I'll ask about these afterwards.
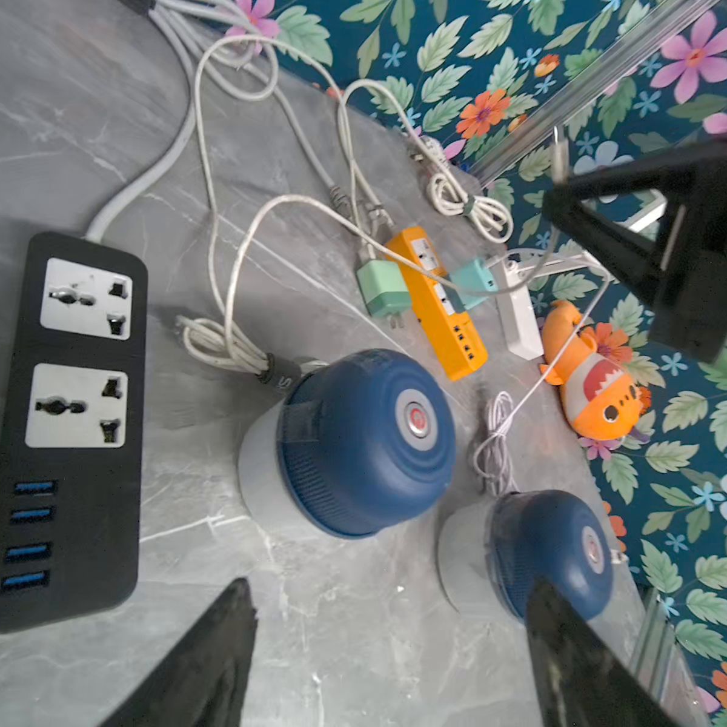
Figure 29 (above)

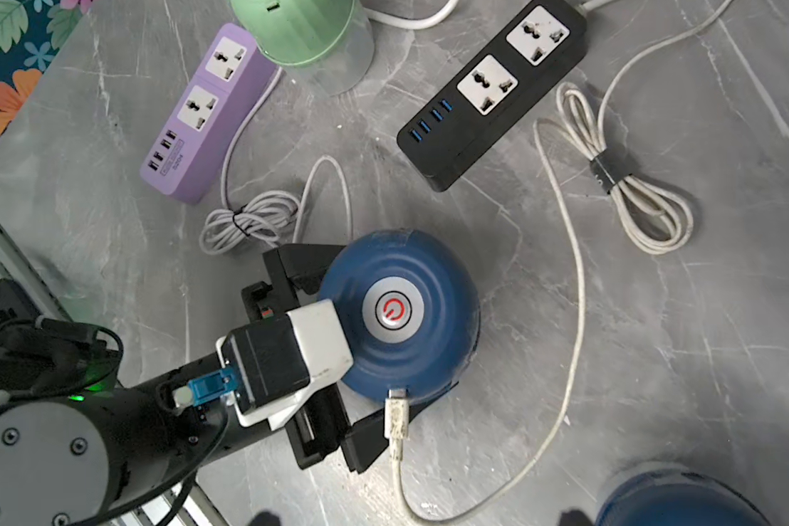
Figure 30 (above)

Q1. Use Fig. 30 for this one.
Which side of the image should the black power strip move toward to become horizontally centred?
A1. Left.

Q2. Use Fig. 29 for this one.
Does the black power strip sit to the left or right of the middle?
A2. Left.

